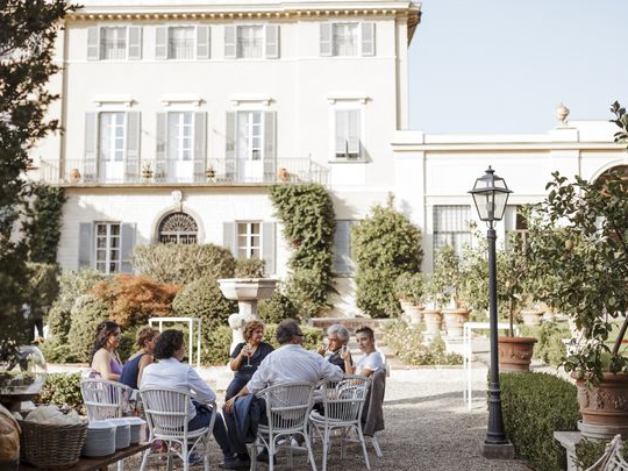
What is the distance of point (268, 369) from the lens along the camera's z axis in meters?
5.78

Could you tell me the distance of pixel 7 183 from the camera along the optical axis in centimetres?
291

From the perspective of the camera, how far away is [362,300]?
65.7ft

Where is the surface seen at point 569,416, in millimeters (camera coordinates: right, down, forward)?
(2061, 1464, 5737)

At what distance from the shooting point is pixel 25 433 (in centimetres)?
329

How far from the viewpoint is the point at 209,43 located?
2189 centimetres

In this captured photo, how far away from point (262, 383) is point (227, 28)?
18.0 m

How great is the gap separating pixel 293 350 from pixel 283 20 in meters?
17.7

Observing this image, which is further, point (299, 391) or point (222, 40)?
point (222, 40)

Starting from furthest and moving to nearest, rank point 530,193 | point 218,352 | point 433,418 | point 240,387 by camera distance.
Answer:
1. point 530,193
2. point 218,352
3. point 433,418
4. point 240,387

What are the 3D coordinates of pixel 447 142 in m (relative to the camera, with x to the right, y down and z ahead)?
(3.86, -2.70, 20.53)

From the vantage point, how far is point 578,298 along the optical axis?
15.6 feet

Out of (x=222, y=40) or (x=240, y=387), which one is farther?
(x=222, y=40)

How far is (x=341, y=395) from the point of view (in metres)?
6.20

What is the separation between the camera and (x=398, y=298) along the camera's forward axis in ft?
64.1

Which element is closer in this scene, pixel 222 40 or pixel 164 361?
pixel 164 361

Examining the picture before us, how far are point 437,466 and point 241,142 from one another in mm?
16690

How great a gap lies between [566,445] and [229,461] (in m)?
2.66

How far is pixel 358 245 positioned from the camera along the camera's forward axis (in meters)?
20.3

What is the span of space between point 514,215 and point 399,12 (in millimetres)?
7026

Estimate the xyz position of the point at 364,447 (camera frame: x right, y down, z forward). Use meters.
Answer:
(0.42, 1.76, 5.95)

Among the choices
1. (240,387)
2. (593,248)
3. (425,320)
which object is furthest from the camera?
(425,320)

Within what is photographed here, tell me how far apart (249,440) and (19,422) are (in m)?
2.63
